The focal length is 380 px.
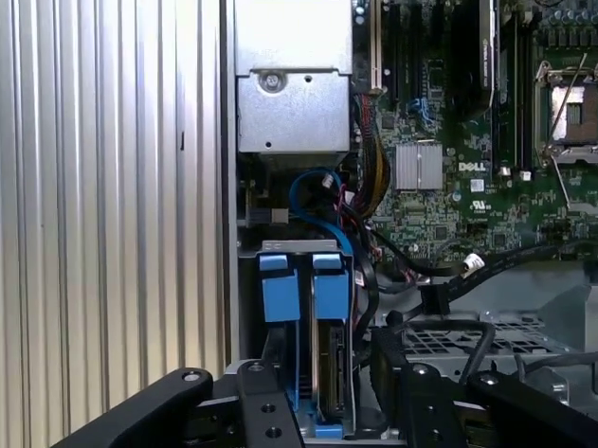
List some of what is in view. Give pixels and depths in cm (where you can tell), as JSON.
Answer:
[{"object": "perforated metal cage", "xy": [461, 337], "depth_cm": 32.1}, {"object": "green motherboard", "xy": [450, 176], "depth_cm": 35.6}, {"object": "slatted aluminium table", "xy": [110, 224], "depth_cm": 37.0}, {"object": "disk", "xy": [329, 298], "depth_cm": 22.2}, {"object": "grey power-supply box", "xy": [291, 110], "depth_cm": 21.0}, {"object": "looped blue cable", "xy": [313, 186]}]

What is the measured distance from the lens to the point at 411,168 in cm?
35.0

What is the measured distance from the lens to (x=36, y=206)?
1.209 ft

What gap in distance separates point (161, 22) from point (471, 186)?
1.126ft

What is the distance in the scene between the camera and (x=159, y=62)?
37.1 cm

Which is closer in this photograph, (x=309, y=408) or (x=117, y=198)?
(x=309, y=408)

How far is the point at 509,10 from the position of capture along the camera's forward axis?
0.340 meters

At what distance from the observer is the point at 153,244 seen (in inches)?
14.64

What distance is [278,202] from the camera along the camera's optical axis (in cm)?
28.6

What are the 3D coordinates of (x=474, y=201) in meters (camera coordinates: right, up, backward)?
(0.168, 0.022, -0.358)

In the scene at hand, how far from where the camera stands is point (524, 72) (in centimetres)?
34.5

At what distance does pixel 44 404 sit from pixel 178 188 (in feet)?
0.845

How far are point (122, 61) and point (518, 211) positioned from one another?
1.364ft

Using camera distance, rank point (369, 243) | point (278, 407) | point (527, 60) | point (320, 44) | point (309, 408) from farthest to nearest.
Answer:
point (527, 60) → point (369, 243) → point (309, 408) → point (320, 44) → point (278, 407)

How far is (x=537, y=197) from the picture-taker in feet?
1.181

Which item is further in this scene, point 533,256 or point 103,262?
point 103,262

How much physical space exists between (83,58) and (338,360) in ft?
1.213

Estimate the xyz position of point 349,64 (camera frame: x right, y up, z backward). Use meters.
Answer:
(0.028, 0.089, -0.210)
